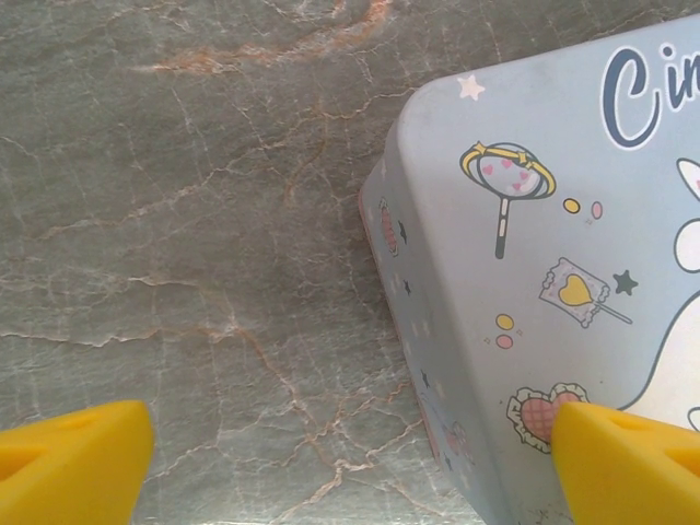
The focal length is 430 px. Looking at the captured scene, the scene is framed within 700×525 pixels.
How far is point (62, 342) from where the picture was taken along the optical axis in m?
0.15

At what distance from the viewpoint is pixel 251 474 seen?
156mm

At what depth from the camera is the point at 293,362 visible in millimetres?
160

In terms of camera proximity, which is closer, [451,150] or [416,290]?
[451,150]

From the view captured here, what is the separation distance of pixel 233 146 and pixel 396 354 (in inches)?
3.97

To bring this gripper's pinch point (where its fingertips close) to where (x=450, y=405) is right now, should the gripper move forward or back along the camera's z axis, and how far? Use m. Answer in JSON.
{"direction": "forward", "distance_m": 0.028}

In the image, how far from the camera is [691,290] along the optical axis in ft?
0.32

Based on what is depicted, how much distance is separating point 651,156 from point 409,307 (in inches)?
2.90

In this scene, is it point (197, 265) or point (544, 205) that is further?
point (197, 265)

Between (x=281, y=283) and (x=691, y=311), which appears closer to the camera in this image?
(x=691, y=311)

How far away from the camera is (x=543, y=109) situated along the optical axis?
0.331 feet

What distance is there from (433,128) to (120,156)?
118mm

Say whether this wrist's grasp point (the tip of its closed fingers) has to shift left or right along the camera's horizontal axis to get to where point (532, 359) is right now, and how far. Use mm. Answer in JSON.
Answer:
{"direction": "right", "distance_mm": 40}

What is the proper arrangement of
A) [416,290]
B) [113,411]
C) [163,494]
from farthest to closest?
[163,494], [416,290], [113,411]

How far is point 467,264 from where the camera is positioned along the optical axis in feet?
0.32

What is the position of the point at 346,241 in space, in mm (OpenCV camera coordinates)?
(1, -9, 166)

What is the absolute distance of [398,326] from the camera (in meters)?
0.16

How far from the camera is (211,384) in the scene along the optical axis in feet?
0.51

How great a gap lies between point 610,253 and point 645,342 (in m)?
0.02

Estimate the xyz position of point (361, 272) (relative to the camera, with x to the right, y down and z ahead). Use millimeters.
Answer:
(6, 4, 165)

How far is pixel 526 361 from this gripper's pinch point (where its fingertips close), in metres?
0.04

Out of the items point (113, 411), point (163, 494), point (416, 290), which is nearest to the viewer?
point (113, 411)

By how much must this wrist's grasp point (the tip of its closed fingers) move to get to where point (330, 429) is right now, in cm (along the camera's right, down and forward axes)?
(-0.6, 2.7, 6.7)

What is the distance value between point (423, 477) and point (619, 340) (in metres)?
0.10

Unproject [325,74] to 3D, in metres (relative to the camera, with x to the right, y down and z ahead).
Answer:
(-0.008, -0.074, 0.168)

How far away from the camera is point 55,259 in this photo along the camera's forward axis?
15.2 centimetres

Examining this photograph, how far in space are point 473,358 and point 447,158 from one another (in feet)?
0.15
